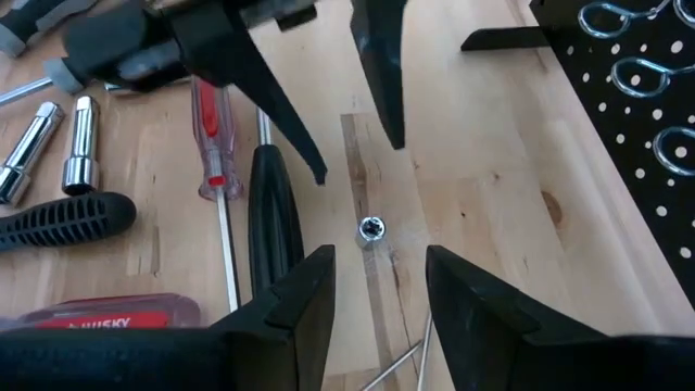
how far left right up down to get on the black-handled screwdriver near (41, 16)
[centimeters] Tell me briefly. Just 22.1 centimetres to the left and 8.8 centimetres up.
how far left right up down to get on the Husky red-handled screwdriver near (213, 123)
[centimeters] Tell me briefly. Just 9.3 centimetres to the left and 2.3 centimetres up.
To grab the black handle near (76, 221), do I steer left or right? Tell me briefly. Looks like left.
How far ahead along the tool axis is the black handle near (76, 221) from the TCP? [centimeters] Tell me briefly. 6.5 centimetres in the pointing direction.
